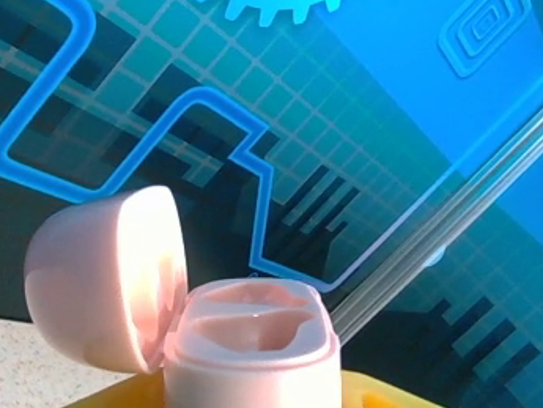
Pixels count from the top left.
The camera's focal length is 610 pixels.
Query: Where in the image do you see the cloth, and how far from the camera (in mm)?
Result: no cloth visible
